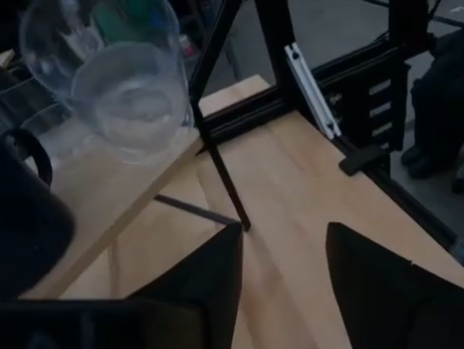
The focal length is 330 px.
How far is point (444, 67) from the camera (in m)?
1.052
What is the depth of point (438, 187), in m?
1.342
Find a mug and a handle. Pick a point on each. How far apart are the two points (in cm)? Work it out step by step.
Mug: pixel (5, 221), depth: about 19.2 cm
Handle: pixel (25, 140), depth: about 26.6 cm
Gap in the image plane: about 7.2 cm
Depth gap = 26.6 - 19.2 = 7.4 cm
Straight-line distance = sqrt(gap in the image plane^2 + depth gap^2) = sqrt(7.2^2 + 7.4^2) = 10.3 cm
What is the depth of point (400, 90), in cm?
59.0
